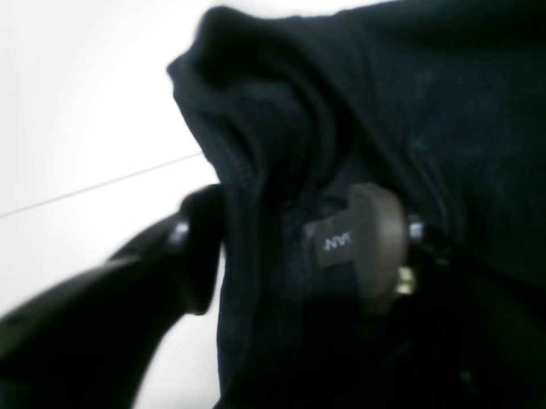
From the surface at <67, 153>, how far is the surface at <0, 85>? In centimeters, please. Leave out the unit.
9.9

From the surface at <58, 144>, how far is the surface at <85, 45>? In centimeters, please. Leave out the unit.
6.9

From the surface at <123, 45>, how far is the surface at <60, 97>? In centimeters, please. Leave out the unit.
6.7

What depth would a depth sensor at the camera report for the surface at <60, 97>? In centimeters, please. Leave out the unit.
22.0

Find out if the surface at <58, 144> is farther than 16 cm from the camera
yes

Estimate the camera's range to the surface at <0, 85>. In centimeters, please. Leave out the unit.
25.2

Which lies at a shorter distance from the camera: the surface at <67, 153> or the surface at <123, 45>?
surface at <123, 45>

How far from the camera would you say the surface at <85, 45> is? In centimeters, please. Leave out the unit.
20.6

